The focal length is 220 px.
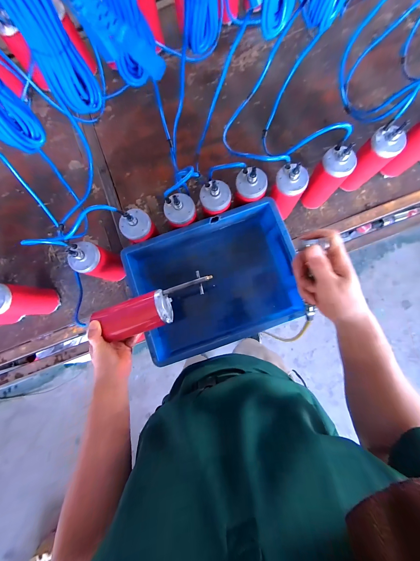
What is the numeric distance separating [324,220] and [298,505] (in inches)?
26.12

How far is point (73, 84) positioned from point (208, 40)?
249mm

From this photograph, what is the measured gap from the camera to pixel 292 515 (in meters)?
0.177

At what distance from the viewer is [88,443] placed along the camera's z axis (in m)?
0.375

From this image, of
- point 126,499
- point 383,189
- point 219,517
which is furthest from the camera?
point 383,189

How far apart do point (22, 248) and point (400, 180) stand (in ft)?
3.901

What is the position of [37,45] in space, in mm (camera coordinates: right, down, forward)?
(-237, -322, 296)

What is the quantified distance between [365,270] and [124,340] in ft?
4.971

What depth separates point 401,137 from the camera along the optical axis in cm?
48.6

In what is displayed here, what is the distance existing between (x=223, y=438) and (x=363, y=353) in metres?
0.246

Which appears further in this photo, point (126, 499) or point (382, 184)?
point (382, 184)

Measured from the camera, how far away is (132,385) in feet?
4.347

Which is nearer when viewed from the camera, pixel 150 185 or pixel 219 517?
pixel 219 517

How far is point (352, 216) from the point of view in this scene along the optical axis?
67.6 centimetres

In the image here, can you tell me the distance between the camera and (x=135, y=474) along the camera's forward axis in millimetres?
273

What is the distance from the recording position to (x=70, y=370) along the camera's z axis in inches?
58.17

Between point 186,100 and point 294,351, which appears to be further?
point 294,351

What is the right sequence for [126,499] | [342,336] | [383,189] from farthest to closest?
[383,189] → [342,336] → [126,499]

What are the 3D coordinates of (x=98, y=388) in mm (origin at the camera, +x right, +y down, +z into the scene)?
(-215, 207, 415)

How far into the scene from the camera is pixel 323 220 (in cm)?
65.9

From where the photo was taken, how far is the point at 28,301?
666 mm

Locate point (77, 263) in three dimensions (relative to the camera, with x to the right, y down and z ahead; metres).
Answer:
(-0.306, -0.040, 0.499)

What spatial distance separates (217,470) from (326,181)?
0.631 meters
